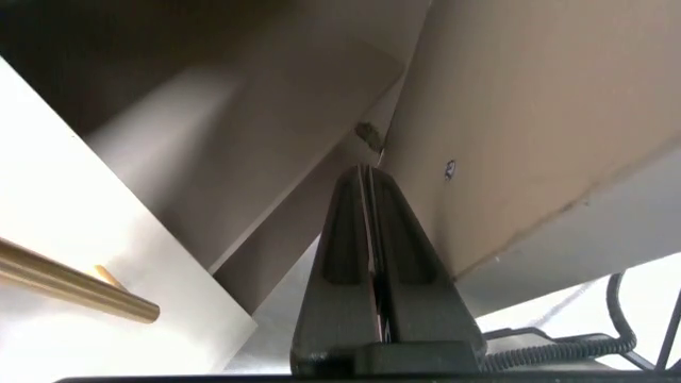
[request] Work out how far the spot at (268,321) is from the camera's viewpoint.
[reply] 704mm or so.
